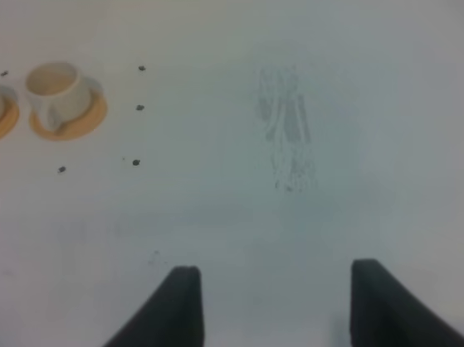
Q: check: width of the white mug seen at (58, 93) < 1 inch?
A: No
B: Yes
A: A: No
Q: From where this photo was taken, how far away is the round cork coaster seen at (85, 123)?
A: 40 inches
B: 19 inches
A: B: 19 inches
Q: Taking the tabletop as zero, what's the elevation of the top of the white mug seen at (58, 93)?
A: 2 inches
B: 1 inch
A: A: 2 inches
